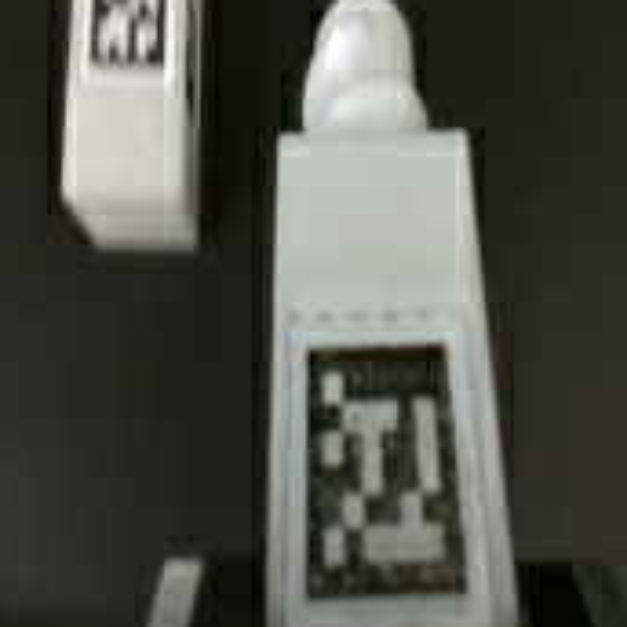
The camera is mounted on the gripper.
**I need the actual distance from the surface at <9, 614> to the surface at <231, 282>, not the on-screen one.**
I'd say 81 mm.

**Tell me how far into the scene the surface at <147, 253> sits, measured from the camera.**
That's 181 mm.

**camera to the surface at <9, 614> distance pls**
About 169 mm.

